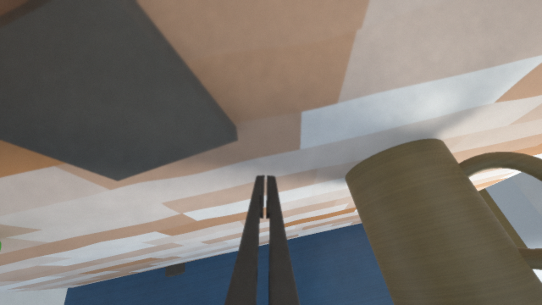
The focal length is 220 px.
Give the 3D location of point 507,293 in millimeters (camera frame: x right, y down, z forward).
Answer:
(108, 64, 99)

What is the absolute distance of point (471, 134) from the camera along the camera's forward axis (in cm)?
14.9

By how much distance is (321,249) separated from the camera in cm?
42.6

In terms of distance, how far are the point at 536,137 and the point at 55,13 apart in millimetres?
301

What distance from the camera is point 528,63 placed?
0.307ft

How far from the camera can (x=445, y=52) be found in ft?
0.258

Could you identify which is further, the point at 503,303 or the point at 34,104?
the point at 503,303

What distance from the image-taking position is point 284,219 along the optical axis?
0.272 metres

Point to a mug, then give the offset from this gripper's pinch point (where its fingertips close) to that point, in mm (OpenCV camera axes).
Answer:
[442,227], offset (95, 25, -10)

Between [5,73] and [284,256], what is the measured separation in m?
0.097

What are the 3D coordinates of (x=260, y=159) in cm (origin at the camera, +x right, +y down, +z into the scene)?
(-0.6, 0.4, 12.2)

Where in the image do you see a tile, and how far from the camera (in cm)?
(102, 89), 5.6 cm

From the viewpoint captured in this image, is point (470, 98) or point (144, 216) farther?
point (144, 216)

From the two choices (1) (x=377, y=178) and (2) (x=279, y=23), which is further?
(1) (x=377, y=178)

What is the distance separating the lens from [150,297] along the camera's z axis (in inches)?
16.41

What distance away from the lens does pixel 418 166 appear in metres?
0.132

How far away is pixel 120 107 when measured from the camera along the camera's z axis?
0.205ft

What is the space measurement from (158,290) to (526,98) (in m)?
0.556

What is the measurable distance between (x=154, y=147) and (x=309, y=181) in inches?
4.59
